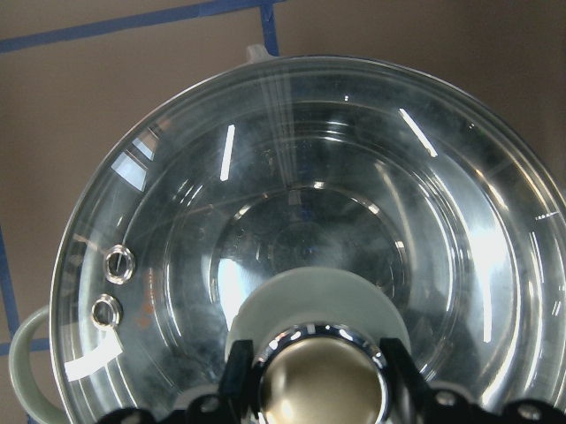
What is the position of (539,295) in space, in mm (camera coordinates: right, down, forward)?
(117, 40, 189)

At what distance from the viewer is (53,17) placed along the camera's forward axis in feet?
1.026

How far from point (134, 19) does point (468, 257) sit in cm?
28.8

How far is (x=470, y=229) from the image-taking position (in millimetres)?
212

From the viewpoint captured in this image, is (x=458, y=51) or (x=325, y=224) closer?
(x=325, y=224)

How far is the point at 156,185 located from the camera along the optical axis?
21.1cm

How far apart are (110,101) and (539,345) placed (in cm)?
32.0

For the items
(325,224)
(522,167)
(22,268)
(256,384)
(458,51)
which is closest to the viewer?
(256,384)

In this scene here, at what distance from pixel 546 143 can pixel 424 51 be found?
114 millimetres

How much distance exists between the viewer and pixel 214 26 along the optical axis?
0.309 meters

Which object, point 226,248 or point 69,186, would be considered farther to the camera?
point 69,186

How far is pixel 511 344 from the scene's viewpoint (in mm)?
201

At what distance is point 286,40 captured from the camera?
308 millimetres

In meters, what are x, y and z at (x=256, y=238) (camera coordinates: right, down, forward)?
(-0.019, 0.018, 0.245)

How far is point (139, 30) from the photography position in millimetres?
311

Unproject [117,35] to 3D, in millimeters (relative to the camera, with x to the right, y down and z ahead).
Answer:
(-131, -133, 312)

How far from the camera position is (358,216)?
0.243m

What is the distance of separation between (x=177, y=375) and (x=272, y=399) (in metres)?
0.113

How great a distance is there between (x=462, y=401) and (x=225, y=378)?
70 mm

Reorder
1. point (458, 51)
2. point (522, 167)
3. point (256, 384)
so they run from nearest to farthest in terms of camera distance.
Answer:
point (256, 384) < point (522, 167) < point (458, 51)

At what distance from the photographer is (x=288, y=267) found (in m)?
0.247

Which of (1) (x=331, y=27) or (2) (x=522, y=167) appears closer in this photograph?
(2) (x=522, y=167)

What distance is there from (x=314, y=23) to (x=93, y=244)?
8.73 inches
